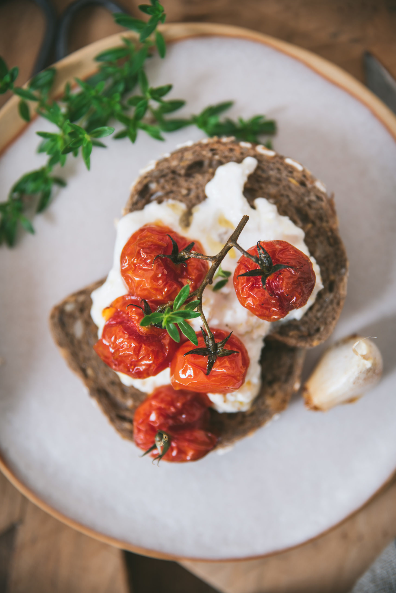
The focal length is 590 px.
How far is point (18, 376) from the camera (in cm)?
28.2
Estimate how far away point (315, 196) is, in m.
0.25
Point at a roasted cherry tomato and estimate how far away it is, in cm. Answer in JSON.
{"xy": [159, 268], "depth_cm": 20.3}
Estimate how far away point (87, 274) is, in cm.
27.8
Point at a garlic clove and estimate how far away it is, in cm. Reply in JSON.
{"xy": [343, 373], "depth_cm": 25.1}
